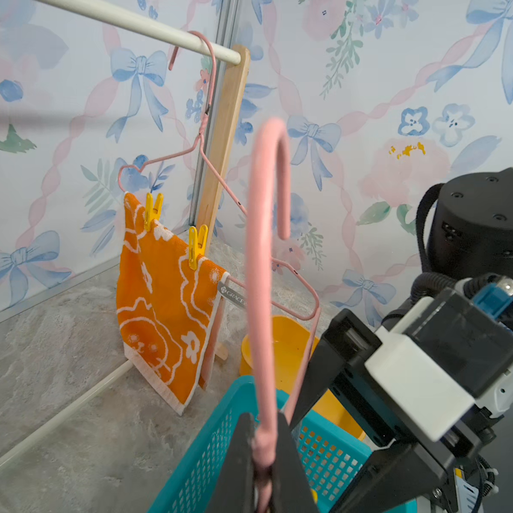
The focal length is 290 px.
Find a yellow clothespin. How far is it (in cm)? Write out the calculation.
Position in the image: (198, 237)
Edge pixels: (196, 269), (198, 231)
Apparent span = sqrt((198 - 196)**2 + (269 - 231)**2) = 38 px
Physical span ~ 4.7 cm
Depth = focal length * physical span / apparent span = 290 * 4.7 / 38 = 35.9 cm
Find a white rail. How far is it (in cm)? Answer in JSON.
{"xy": [144, 25], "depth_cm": 23.7}
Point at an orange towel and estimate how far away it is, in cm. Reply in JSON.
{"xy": [170, 308], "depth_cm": 43.6}
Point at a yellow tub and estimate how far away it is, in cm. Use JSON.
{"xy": [289, 334], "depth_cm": 60.6}
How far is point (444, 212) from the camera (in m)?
0.17
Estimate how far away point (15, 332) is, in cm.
47.5
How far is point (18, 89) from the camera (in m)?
0.41
